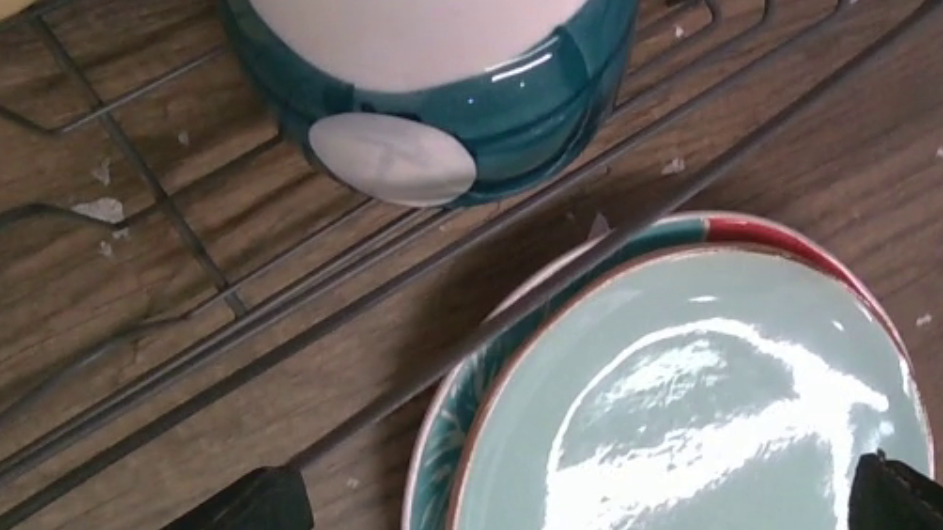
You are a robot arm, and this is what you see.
Someone wants to drag the dish rack @ [720, 25] to the white-and-teal bowl @ [461, 393]. Do they drag it right or left in the picture?
=> left
With the white-and-teal bowl @ [461, 393] as the goal, is the required motion of the pale green dish @ [649, 525] to the left or to the right in the image?
=> left
Would a 9.4 in forward shift leave the gripper's fingertips short of the white-and-teal bowl @ [461, 393]?
=> Nope
